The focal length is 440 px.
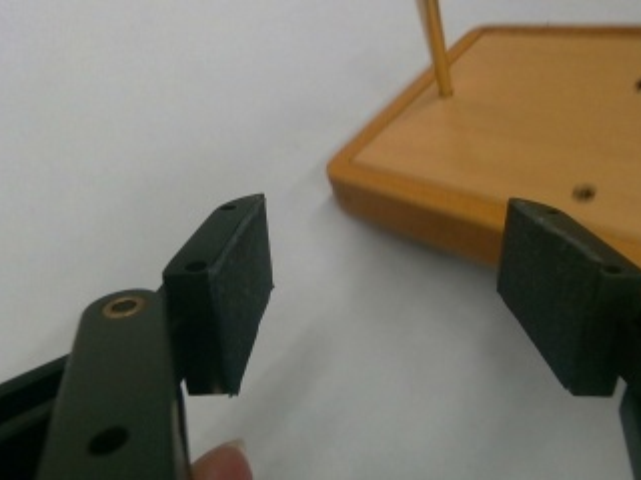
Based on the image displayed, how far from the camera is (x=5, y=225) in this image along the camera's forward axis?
170mm

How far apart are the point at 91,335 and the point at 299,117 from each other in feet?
0.491

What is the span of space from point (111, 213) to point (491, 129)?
0.489 ft

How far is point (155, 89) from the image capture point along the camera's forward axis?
0.205m

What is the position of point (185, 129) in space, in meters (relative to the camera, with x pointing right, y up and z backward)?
(-0.058, 0.048, -0.194)

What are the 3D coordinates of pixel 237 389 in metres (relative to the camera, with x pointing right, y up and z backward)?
(-0.016, -0.028, -0.084)

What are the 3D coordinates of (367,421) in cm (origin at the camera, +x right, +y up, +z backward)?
(1.5, -5.7, -13.6)

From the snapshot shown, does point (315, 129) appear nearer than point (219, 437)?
No

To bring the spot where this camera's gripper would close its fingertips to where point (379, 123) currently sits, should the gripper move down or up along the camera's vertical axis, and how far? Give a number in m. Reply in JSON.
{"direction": "up", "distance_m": 0.045}

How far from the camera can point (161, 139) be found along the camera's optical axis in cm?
19.1

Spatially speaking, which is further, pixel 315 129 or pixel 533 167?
pixel 315 129

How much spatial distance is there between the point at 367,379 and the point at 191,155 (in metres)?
0.116

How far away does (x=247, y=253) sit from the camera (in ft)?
0.301

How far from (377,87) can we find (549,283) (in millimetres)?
151

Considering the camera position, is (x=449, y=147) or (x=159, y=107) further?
(x=159, y=107)

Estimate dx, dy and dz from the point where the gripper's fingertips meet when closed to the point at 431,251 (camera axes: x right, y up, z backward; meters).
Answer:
(0.029, -0.009, -0.058)

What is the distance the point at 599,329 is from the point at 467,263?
0.306ft

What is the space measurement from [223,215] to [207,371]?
0.033 meters

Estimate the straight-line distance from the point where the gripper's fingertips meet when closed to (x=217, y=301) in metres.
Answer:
0.047

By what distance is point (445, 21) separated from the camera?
23.1cm

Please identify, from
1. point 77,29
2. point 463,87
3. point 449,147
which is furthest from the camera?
point 77,29

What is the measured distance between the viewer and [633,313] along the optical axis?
2.68 inches

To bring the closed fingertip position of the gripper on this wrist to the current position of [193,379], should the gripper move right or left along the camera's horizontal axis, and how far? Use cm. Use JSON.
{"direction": "left", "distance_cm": 3.7}

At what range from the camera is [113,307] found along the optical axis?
7.4 cm

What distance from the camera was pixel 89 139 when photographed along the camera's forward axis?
0.625 ft

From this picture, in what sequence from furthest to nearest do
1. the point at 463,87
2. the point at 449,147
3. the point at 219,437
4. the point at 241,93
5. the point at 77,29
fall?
1. the point at 77,29
2. the point at 241,93
3. the point at 463,87
4. the point at 449,147
5. the point at 219,437

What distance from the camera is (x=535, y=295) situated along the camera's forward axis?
0.087 meters
